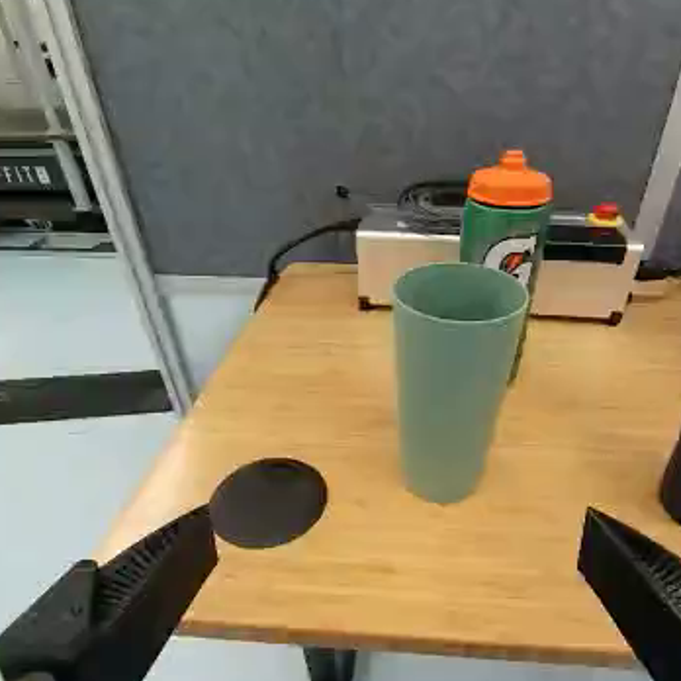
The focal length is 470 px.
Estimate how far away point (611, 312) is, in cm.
60.4
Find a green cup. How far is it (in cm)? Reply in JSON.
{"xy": [441, 447], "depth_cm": 33.6}
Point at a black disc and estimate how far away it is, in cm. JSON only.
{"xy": [271, 499], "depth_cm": 37.6}
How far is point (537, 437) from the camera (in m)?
0.44
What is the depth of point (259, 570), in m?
0.33
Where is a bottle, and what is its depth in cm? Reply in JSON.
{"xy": [509, 192], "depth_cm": 37.8}
